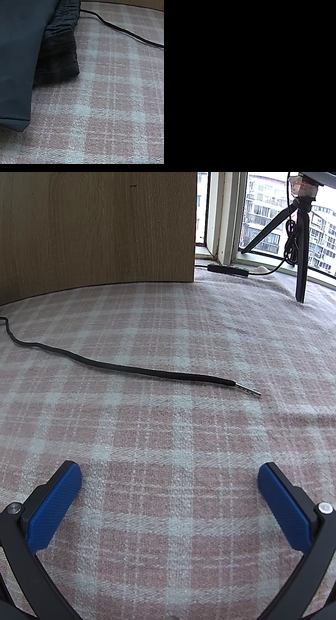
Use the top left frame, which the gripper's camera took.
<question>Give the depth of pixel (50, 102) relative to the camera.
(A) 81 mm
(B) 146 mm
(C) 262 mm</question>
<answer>B</answer>
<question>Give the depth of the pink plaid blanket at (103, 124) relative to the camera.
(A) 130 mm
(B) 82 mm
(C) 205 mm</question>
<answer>A</answer>
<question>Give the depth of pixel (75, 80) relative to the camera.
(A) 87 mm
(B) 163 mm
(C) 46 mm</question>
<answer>B</answer>
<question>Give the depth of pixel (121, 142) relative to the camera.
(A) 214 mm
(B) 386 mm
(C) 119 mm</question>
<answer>C</answer>
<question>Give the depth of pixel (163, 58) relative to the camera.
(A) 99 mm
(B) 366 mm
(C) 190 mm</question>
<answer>C</answer>
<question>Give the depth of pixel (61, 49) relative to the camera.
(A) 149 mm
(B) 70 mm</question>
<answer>A</answer>
